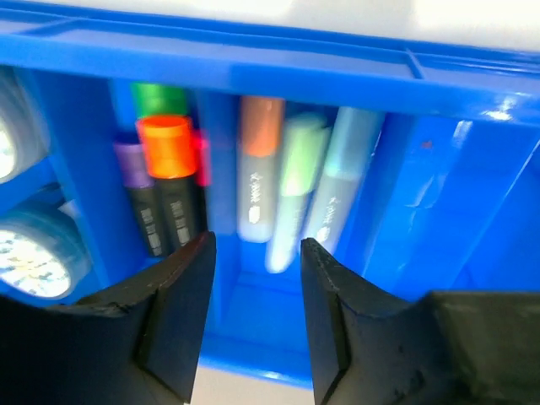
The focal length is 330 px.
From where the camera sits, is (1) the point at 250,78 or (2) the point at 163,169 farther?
(2) the point at 163,169

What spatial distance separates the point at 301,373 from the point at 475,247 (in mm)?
142

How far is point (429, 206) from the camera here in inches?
8.26

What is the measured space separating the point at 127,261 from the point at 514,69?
0.258 metres

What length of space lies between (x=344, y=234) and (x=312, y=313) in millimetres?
124

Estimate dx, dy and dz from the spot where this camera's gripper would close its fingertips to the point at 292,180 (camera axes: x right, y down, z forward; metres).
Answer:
(0.019, -0.031, 0.040)

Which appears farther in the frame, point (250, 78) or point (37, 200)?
point (37, 200)

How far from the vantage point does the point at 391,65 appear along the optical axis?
0.128 m

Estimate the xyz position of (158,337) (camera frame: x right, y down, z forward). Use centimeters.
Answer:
(-2.5, 3.0, 7.5)

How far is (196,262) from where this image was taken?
0.113 m

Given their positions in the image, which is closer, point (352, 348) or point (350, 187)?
point (352, 348)

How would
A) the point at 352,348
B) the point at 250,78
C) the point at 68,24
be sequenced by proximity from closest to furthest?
1. the point at 352,348
2. the point at 250,78
3. the point at 68,24

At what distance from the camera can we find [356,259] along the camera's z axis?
205mm

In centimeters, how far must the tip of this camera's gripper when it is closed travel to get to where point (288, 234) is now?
7.3

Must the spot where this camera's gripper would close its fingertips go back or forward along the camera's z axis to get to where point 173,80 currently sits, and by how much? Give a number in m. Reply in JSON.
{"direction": "back", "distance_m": 0.044}

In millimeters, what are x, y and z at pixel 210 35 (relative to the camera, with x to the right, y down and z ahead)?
(-28, -81, 157)

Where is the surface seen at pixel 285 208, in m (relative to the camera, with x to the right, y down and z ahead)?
(0.010, 0.002, 0.205)

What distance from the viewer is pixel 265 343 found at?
22.7 centimetres

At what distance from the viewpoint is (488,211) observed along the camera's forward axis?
0.202 meters

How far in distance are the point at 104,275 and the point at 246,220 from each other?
10.5 centimetres

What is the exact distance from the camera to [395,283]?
0.834ft

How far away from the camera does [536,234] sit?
0.542ft

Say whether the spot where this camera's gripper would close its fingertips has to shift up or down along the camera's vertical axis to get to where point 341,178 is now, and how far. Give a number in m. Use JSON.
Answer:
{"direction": "up", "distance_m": 0.032}

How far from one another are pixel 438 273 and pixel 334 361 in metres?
0.195

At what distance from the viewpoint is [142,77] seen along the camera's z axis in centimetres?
10.6

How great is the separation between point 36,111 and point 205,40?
8.7cm

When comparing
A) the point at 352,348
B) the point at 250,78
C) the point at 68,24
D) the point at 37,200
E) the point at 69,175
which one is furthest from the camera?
the point at 37,200
